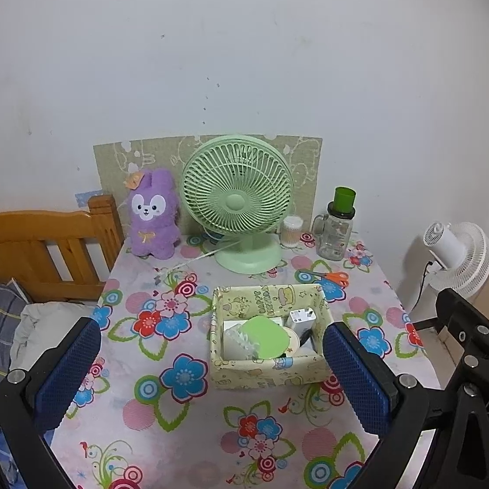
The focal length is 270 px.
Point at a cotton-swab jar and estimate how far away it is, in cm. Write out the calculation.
Location: (292, 231)
Edges: (288, 247), (293, 215)
Apparent size = √((293 − 288)² + (247 − 215)²) = 32 px
Physical size ≈ 8.8 cm
Distance from the camera = focal length × physical size ÷ apparent size = 270 × 8.8 ÷ 32 = 74.2 cm
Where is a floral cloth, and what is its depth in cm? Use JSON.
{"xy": [163, 374], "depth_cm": 43.0}
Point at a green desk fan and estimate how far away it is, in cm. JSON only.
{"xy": [237, 204], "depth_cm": 48.1}
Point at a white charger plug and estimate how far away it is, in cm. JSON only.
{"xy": [302, 317], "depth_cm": 44.3}
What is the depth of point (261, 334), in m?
0.436
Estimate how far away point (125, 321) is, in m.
0.529
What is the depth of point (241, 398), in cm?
38.7
